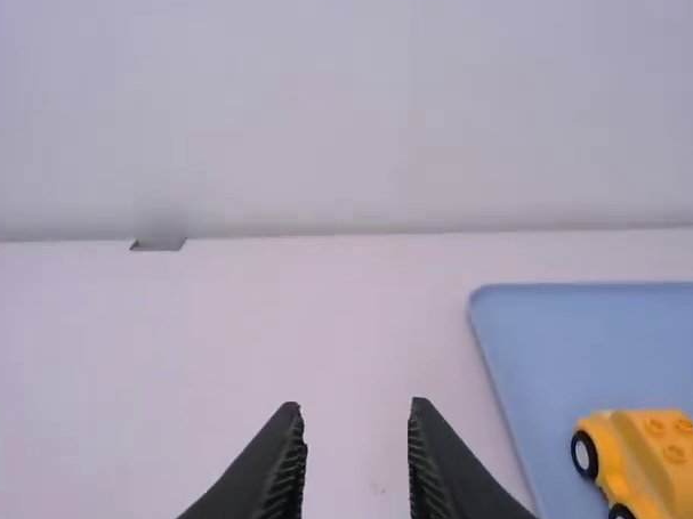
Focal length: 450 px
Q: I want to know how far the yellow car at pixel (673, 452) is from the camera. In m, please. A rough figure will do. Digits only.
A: 0.24
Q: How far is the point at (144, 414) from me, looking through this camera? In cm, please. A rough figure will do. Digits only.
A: 34
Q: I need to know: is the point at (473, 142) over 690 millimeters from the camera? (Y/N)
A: N.
